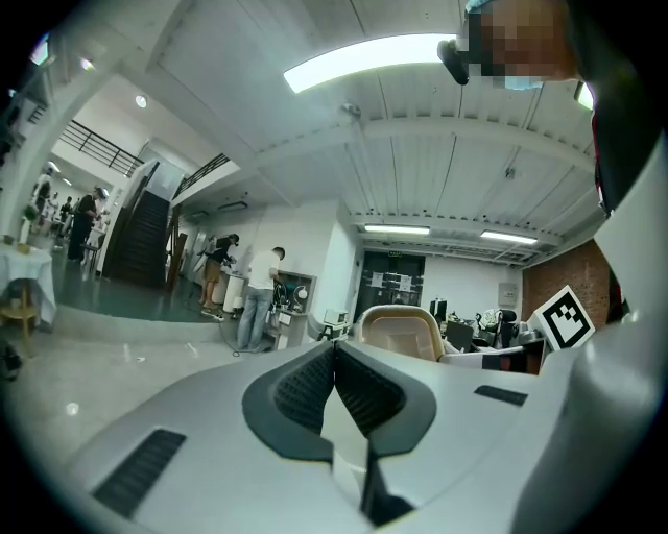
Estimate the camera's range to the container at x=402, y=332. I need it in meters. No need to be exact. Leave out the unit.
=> 0.2
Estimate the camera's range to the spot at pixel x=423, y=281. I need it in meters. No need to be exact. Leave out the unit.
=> 4.4
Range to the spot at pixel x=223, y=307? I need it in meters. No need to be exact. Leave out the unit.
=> 2.7
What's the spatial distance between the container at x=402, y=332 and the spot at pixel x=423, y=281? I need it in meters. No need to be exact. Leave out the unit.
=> 5.0
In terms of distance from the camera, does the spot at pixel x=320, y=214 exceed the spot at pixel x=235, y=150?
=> Yes
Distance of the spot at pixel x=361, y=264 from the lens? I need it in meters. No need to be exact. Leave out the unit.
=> 5.1
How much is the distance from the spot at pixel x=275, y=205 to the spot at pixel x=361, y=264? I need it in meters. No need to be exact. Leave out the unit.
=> 3.1
